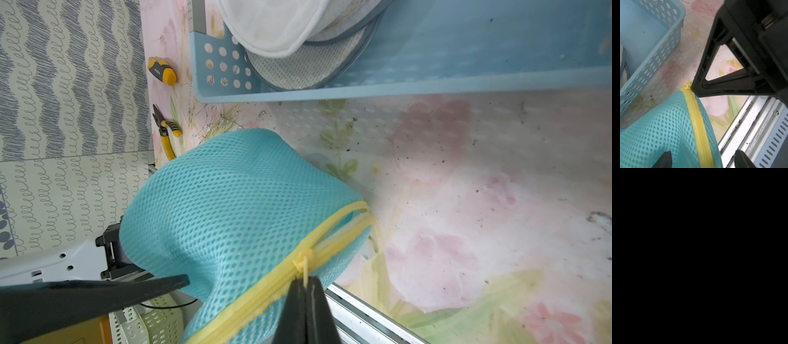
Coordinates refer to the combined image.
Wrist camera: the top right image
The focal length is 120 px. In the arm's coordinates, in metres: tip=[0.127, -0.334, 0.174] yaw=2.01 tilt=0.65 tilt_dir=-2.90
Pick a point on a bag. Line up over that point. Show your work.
Bag: pixel (648, 143)
Where the gripper would land: (703, 157)
Error right in the picture: about -0.045 m
Error up in the picture: about 0.011 m
Picture right, in the arm's axes = (cos(yaw), sin(yaw)) = (cos(2.01), sin(2.01)) = (-0.425, 0.905)
Picture up, in the arm's axes = (-sin(yaw), cos(yaw)) = (-0.905, -0.425)
Move = error right * picture right + error up * picture up = -0.045 * (-0.425, 0.905) + 0.011 * (-0.905, -0.425) = (0.009, -0.045) m
New position = tip + move = (0.127, -0.334) + (0.009, -0.045) = (0.136, -0.379) m
Distance to move = sqrt(0.009^2 + (-0.045)^2) = 0.046 m
Already lined up (within 0.02 m)? 0.046 >= 0.02, so no
